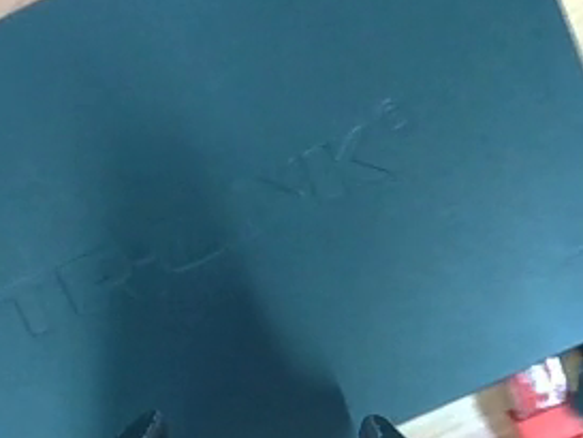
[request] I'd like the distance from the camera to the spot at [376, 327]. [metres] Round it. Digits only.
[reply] 0.16
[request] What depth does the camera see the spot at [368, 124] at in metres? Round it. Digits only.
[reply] 0.16
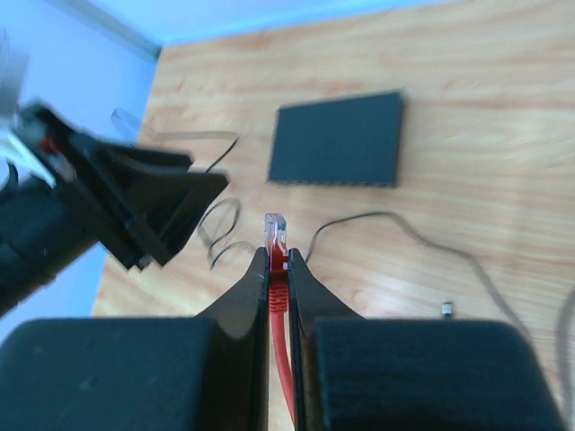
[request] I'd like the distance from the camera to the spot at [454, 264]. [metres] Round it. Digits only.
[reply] 0.32
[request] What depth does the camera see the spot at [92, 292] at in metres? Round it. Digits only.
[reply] 0.71
